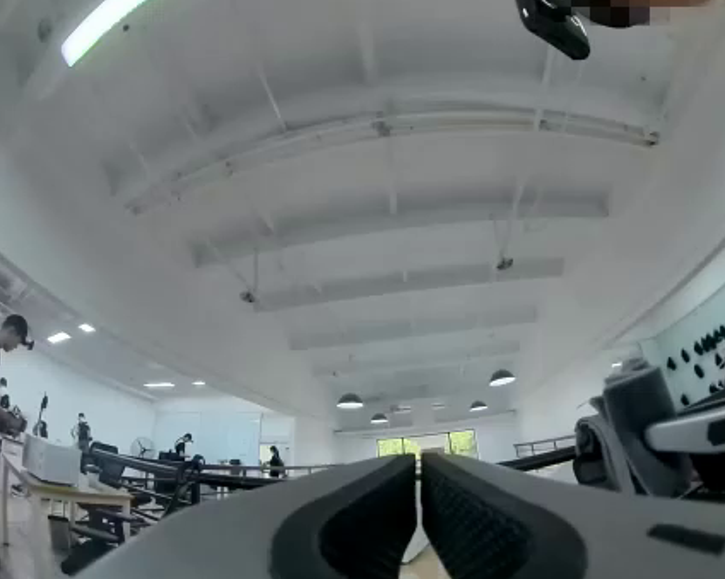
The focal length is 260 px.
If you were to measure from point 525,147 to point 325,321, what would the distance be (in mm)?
4482

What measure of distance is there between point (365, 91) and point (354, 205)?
134.3cm

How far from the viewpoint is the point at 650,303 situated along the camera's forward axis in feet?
7.156

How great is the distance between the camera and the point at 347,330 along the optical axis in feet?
18.475

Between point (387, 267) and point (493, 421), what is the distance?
5789 mm

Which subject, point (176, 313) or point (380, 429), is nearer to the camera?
point (176, 313)

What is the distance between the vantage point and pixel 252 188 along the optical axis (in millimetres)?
2788

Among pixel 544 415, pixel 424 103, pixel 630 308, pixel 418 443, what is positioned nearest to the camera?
pixel 424 103

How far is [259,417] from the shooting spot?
19.936 ft

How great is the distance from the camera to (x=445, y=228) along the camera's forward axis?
3.153m

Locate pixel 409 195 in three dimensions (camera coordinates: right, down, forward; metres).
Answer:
(0.513, -1.094, 2.880)

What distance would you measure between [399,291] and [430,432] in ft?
15.672

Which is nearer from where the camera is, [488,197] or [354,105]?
[354,105]

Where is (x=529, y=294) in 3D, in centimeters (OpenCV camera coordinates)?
(323.8, 3.6, 437.3)

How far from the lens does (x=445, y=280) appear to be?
4.095 m

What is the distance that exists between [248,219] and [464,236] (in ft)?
9.197

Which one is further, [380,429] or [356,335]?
[380,429]

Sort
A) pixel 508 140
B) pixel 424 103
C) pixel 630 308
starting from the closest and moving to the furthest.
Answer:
1. pixel 424 103
2. pixel 508 140
3. pixel 630 308

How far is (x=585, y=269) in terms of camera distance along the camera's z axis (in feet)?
11.634

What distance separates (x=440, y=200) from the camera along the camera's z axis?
9.536 ft

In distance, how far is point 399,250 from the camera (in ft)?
11.963

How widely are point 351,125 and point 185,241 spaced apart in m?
2.788

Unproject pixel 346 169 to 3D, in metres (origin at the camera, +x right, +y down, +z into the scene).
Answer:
(-0.194, -1.245, 2.630)
